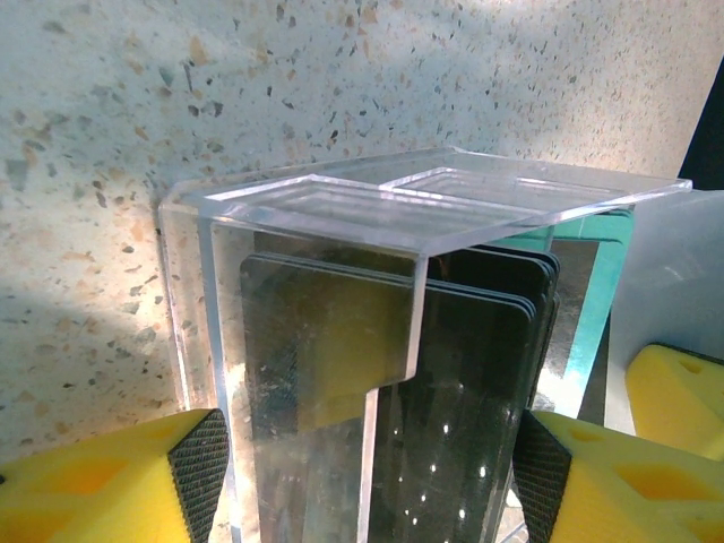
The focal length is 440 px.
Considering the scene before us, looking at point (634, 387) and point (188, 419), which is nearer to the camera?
point (188, 419)

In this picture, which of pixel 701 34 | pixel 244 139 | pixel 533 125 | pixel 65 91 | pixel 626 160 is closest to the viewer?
pixel 65 91

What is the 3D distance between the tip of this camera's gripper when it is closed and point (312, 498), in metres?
0.018

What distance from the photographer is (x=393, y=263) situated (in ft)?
0.231

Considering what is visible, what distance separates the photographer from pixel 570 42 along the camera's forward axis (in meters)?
0.183

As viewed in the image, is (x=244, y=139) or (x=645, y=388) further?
(x=645, y=388)

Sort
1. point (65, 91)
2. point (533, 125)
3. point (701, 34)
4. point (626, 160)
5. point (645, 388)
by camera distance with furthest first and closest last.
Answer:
point (701, 34) > point (626, 160) > point (533, 125) > point (645, 388) > point (65, 91)

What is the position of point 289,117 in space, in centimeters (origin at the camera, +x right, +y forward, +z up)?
(-1.6, 9.4, 3.3)

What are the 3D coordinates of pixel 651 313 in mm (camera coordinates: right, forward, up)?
(83, 125, -12)

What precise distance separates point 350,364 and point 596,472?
0.135ft

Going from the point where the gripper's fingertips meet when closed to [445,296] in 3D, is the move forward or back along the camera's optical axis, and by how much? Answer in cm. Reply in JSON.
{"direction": "back", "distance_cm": 1.8}

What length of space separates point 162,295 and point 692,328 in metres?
0.139

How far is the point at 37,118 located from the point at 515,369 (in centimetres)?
8.4

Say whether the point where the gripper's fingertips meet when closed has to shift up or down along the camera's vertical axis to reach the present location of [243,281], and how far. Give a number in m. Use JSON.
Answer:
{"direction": "up", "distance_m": 0.032}

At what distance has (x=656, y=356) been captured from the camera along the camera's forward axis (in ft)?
0.397

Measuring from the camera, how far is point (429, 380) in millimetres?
80

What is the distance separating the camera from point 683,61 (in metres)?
0.347

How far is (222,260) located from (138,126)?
26 mm

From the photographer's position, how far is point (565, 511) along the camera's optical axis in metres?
0.070

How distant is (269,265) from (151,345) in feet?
0.104

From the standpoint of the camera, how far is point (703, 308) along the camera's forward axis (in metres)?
0.122

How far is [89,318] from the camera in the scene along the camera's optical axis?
0.076m

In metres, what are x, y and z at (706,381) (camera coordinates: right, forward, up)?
(0.084, 0.107, -0.027)

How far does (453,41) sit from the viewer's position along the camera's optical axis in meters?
0.126

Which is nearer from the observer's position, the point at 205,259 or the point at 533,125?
the point at 205,259

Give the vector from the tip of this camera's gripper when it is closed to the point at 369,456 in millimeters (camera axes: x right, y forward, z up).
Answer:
(0, -7, -2)

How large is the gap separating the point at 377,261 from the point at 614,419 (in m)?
0.112
